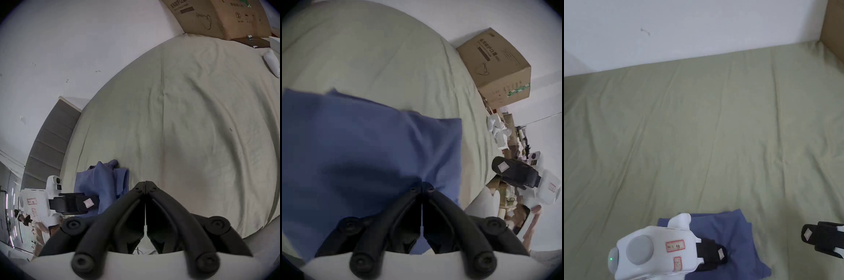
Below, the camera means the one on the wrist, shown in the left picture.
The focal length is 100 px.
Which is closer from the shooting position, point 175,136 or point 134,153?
point 175,136

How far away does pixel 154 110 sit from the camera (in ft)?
0.91

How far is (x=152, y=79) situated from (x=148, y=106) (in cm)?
15.9

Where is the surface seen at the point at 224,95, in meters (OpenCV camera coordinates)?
(0.183, -0.098, 0.162)

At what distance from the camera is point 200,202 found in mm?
122

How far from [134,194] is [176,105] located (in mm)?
226

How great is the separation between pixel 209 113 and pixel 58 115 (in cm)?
132.4

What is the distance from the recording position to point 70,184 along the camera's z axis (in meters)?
0.46

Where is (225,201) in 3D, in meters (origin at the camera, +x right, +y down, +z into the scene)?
(0.124, 0.090, 0.098)

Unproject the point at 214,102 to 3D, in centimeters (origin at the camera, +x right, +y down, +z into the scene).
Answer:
(15.6, -8.0, 17.4)

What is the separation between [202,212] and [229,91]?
0.25 meters

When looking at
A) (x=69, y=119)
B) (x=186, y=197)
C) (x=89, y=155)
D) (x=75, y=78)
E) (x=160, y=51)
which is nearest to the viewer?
(x=186, y=197)

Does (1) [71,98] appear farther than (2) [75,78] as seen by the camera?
Yes

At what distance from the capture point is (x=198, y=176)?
5.62 inches

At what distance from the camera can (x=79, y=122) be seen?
3.023 ft

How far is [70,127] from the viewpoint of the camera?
1.01 meters

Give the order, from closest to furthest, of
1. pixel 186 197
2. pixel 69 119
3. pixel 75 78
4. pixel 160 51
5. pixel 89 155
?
pixel 186 197, pixel 89 155, pixel 160 51, pixel 75 78, pixel 69 119

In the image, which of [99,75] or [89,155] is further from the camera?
[99,75]

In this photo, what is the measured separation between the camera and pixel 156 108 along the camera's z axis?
0.28 meters

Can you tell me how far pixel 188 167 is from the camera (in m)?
0.16

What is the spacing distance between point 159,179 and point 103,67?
1.11 meters

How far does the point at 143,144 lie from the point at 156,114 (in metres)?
0.09

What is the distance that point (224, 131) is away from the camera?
0.14 meters
